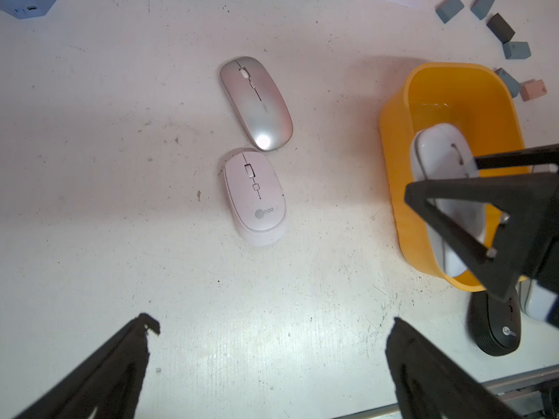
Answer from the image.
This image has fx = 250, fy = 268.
| width of the white mouse seen at (254, 190) in scene | 5.7 cm. |
| the black mouse seen at (493, 317)/the white mouse seen at (254, 190) closer to camera | The white mouse. |
| the white mouse seen at (254, 190) len | 9.9 cm. |
| the silver mouse seen at (254, 95) tip-to-tip length | 11.1 cm. |
| the silver mouse seen at (254, 95) width across | 5.7 cm. |
| distance from camera to the silver mouse seen at (254, 95) | 29.5 cm. |
